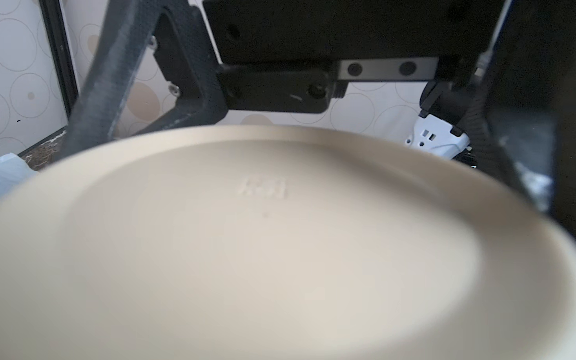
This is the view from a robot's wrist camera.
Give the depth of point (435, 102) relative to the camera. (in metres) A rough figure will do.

Around 0.38 m

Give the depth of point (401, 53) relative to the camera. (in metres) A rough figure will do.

Around 0.10 m

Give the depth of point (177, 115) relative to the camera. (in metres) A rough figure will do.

Around 0.10 m

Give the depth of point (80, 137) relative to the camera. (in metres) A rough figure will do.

Around 0.06 m

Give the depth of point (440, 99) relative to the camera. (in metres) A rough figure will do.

Around 0.37 m

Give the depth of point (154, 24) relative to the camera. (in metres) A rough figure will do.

Around 0.08 m

